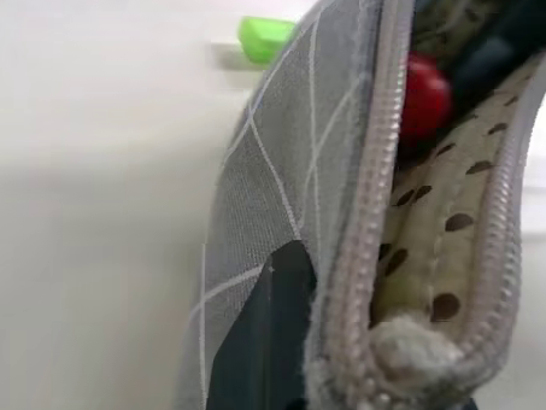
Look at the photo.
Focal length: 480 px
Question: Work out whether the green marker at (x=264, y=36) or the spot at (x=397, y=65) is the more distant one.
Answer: the green marker at (x=264, y=36)

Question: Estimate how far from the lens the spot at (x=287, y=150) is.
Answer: 10.9 cm

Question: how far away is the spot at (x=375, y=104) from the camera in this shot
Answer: 7.2 cm

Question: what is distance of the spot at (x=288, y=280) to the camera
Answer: 7.5 cm

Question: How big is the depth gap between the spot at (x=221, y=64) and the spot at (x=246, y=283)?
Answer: 14.9 cm

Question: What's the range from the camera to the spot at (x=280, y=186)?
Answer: 10.9 cm

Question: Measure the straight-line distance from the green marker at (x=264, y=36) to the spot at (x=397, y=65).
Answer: 20.5 cm

